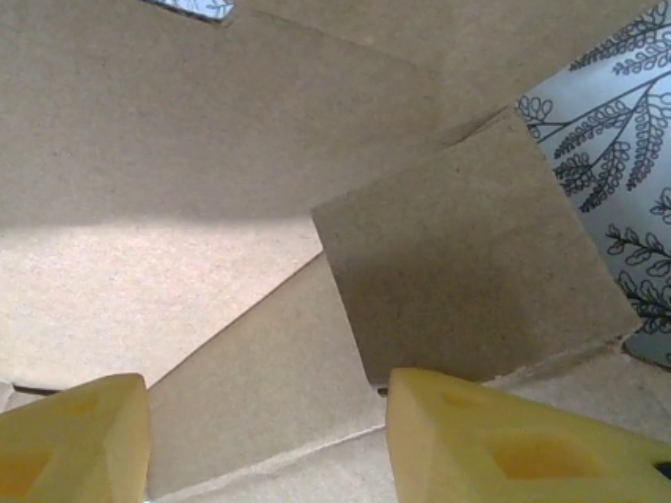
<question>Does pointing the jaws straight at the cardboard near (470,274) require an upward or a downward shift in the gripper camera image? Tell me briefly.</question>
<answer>It has to go up to point at the cardboard near (470,274).</answer>
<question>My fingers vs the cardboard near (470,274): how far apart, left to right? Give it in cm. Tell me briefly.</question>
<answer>From here, 3.1 centimetres to the right.</answer>
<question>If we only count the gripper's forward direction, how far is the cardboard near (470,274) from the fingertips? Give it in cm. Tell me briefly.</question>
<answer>It's 0.9 centimetres.</answer>
